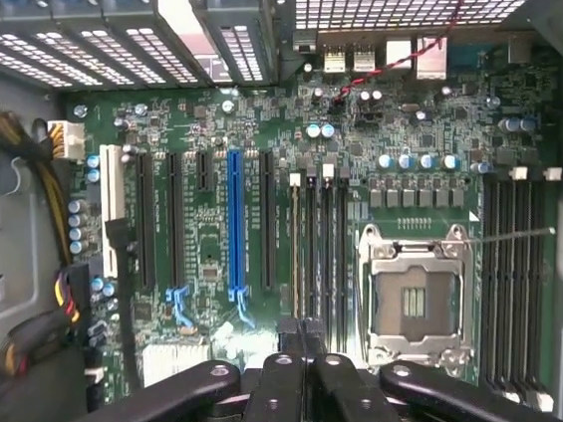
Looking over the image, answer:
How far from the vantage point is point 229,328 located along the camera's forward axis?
263mm

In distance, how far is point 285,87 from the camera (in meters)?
0.254

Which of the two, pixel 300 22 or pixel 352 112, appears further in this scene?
pixel 352 112

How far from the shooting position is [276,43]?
21.8cm

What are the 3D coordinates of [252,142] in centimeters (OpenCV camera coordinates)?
(-1.9, -4.5, 25.6)

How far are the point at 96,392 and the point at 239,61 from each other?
237 millimetres

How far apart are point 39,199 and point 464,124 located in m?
0.274

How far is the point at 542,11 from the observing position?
18.7cm

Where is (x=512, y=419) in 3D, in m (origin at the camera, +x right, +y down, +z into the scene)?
(0.048, 0.043, 0.081)

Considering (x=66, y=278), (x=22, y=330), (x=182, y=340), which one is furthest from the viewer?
(x=182, y=340)

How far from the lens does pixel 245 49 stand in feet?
0.622

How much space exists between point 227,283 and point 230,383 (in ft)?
0.552

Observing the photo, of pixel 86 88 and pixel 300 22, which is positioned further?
pixel 86 88

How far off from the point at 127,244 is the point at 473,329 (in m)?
0.231

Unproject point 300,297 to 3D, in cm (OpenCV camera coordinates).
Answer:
(1.2, 5.7, 25.9)

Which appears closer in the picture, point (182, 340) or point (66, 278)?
point (66, 278)

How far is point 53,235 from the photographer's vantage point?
0.841ft

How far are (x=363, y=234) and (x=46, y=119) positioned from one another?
21.8 cm

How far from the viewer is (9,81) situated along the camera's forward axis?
218 millimetres

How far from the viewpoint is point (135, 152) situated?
0.835 feet

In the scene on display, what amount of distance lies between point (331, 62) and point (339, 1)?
0.055m

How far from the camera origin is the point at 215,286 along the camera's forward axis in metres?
0.263

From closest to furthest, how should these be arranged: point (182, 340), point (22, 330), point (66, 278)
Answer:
point (22, 330)
point (66, 278)
point (182, 340)
